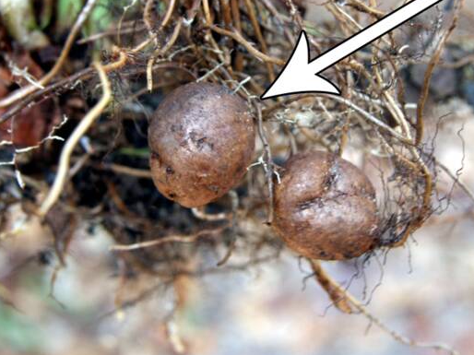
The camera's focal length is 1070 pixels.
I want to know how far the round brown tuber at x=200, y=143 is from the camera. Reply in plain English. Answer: Measured from the camera, the round brown tuber at x=200, y=143 is 0.169 meters away.
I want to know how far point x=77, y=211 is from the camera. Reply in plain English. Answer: Measured from the camera, point x=77, y=211 is 0.221 meters away.
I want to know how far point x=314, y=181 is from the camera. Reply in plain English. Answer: Measured from the camera, point x=314, y=181 is 0.173 meters away.
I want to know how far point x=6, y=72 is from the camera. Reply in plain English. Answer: Measured from the camera, point x=6, y=72 is 0.210 meters away.
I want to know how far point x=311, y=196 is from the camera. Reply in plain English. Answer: Measured from the camera, point x=311, y=196 is 0.172 meters away.
